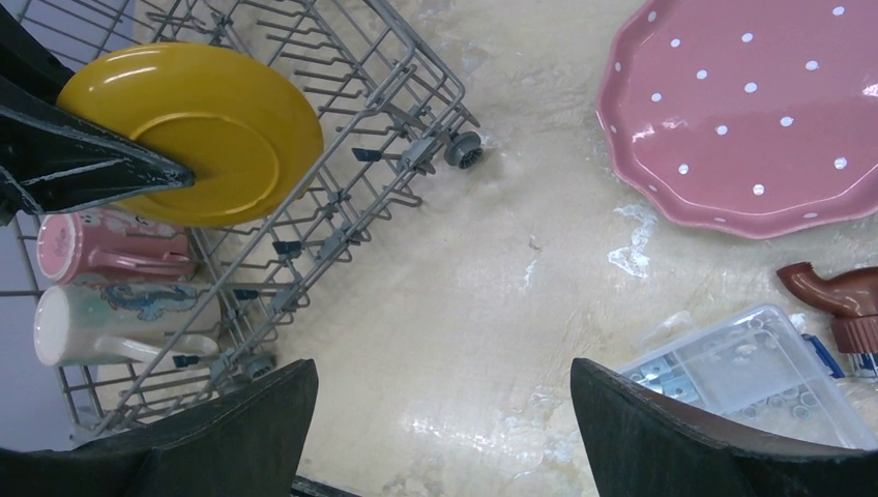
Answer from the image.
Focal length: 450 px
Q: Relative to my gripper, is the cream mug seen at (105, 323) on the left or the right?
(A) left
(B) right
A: (A)
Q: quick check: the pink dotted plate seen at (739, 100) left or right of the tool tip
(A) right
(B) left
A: (A)
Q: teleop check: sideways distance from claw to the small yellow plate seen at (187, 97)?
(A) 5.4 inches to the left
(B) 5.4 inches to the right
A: (A)
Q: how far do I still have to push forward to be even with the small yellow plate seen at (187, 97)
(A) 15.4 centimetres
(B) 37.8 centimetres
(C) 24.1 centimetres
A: (A)
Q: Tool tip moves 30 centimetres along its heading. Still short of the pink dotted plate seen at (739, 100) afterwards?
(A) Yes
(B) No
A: (B)
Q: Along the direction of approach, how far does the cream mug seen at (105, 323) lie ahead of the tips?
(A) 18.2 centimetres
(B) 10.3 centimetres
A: (A)
